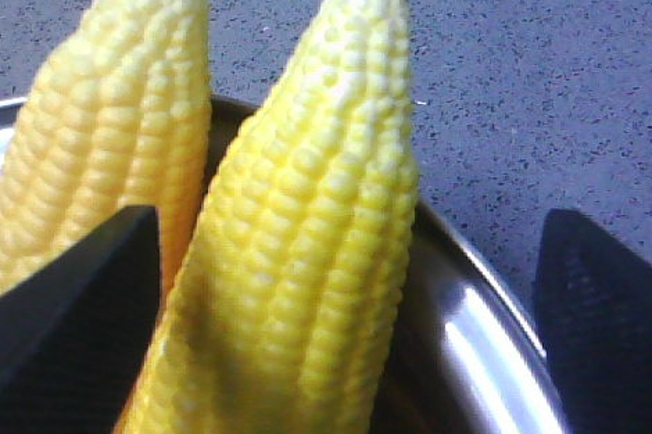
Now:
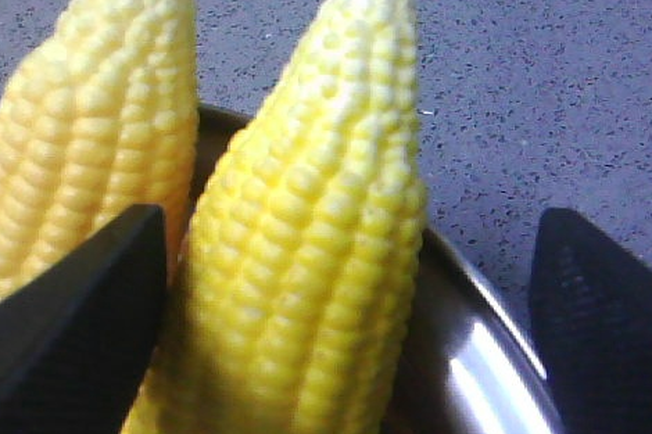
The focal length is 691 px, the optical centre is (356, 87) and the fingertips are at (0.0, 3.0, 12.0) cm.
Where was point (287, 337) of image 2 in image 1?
[295, 300]
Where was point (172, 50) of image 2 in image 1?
[187, 45]
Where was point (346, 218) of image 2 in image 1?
[346, 193]
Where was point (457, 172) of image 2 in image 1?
[449, 160]
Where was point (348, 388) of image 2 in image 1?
[350, 345]
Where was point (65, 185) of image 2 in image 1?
[91, 169]
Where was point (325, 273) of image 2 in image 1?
[328, 242]
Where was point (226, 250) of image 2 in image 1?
[239, 223]
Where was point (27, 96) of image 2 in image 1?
[55, 87]
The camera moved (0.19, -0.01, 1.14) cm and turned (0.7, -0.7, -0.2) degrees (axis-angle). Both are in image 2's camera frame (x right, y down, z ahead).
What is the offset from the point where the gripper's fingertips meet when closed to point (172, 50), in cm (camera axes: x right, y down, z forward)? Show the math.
In image 1: (187, 45)
Lens distortion: small
Corrected for the turn = (187, 45) rotated by (-0.7, 0.7, 0.2) degrees = (196, 53)
Shift in x = 196 − 172 = 24 px
Pixels from centre = 196 − 356 = -160 px
Depth = (focal length × move right − pixels from centre × move ahead) / shift = (691 × 0.19 − (-160) × 1.14) / 24 = (131.29 − (-182.4)) / 24 = 313.69 / 24 = 13.1 cm
Right of the camera = (x − centre x) × depth / focal length = (172 − 356) × 13.1 / 691 = -3.5 cm
Down from the camera = (y − centre y) × depth / focal length = (50 − 87) × 13.1 / 691 = -0.7 cm
From the fingertips = (right, down, depth) − fingertips = (-3.5, -0.7, 13.1) − (0.0, 3.0, 12.0) = (-3.5, -3.7, 1.1) cm
Between the fingers? no
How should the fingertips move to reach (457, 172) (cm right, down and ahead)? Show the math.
In image 1: (449, 160)
Lens distortion: small
Corrected for the turn = (449, 160) rotated by (-0.7, 0.7, 0.2) degrees = (457, 169)
Shift in y = 169 − 172 = -3 px, too small to triangulate
Depth ≈ 30.4 cm
Right of the camera = (x − centre x) × depth / focal length = (457 − 356) × 30.4 / 691 = 4.4 cm
Down from the camera = (y − centre y) × depth / focal length = (172 − 87) × 30.4 / 691 = 3.7 cm
From the fingertips = (right, down, depth) − fingertips = (4.4, 3.7, 30.4) − (0.0, 3.0, 12.0) = (4.4, 0.7, 18.4) cm
Between the fingers? no
